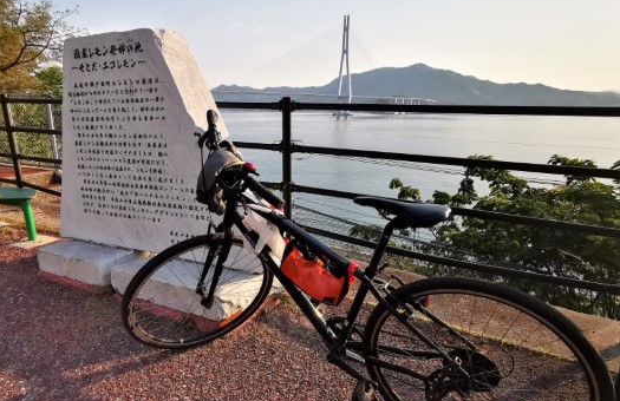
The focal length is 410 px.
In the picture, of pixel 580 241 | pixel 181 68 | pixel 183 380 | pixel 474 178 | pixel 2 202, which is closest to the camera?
pixel 183 380

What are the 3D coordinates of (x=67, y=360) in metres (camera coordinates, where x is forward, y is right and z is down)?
(2.26, -1.43, 0.95)

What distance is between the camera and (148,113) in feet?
9.54

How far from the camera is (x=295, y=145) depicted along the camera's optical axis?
327 cm

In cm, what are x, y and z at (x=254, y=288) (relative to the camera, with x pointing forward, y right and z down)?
(271, -38, 59)

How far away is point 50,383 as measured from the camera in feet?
6.77

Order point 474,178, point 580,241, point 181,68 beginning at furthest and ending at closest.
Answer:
point 474,178
point 580,241
point 181,68

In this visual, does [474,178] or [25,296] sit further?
[474,178]

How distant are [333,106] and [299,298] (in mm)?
1234

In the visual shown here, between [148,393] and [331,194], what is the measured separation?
73.7 inches

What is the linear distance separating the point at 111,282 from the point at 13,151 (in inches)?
119

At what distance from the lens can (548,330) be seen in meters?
1.84

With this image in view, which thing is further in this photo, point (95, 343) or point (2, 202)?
point (2, 202)

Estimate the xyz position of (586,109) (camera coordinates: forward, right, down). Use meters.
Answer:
(2.52, 1.54, -0.51)

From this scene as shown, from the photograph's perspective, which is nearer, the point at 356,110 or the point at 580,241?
the point at 356,110

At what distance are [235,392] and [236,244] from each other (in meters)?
0.78

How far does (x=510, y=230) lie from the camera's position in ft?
18.6

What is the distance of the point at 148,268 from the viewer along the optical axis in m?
2.25

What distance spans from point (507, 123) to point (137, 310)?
1129 inches

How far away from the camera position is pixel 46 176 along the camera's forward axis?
9.04 meters

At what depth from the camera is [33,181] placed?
843 centimetres

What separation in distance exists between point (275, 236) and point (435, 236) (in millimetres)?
5211

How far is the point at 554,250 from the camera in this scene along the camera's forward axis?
475 centimetres
